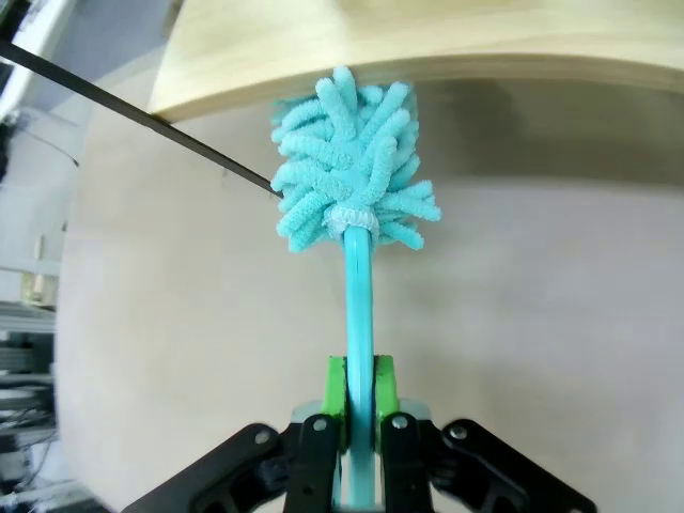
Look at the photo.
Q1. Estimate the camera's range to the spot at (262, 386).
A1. About 30.7 cm

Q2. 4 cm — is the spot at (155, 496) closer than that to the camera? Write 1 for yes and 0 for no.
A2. 0

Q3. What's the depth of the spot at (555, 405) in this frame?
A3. About 22.0 cm

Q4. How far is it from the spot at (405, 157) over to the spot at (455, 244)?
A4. About 13.7 cm

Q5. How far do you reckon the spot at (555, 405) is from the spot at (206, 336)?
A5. About 29.2 cm

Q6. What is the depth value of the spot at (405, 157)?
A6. About 13.7 cm

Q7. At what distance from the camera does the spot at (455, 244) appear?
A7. About 26.0 cm

